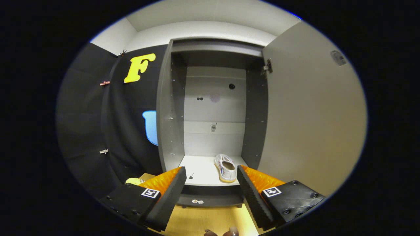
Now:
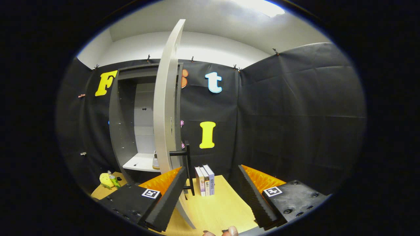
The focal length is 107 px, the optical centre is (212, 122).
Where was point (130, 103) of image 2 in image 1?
[180, 90]
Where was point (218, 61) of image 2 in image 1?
hidden
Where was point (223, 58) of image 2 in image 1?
hidden
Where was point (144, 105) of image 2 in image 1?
[199, 94]
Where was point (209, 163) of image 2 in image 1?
hidden
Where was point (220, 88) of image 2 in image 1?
hidden
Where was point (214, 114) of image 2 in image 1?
hidden
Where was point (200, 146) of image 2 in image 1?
hidden
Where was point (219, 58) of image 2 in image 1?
hidden
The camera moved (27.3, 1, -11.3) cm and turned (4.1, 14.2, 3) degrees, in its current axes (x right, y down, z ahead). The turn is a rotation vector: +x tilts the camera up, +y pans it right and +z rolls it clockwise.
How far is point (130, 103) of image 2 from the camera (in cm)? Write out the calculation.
Same point in image 1: (180, 90)
Lens distortion: too large to triangulate
Estimated depth ≈ 54.3 cm
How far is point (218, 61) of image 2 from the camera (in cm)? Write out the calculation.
Same point in image 1: hidden, so can't triangulate
Estimated depth ≈ 102.7 cm
